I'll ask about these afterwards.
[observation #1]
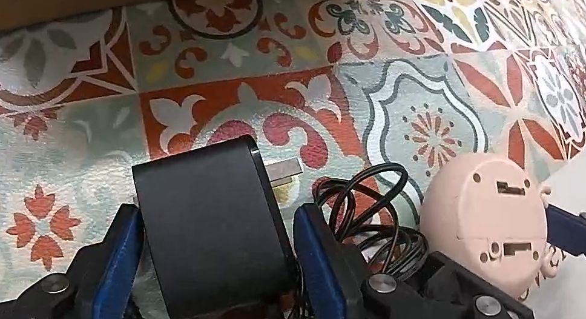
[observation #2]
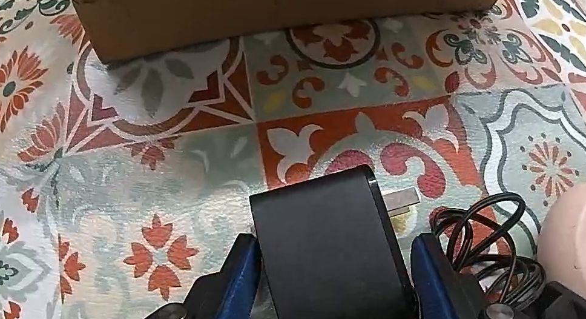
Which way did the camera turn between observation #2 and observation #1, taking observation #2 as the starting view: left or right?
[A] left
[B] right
[B]

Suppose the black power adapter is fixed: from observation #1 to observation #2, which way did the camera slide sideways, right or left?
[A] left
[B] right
[A]

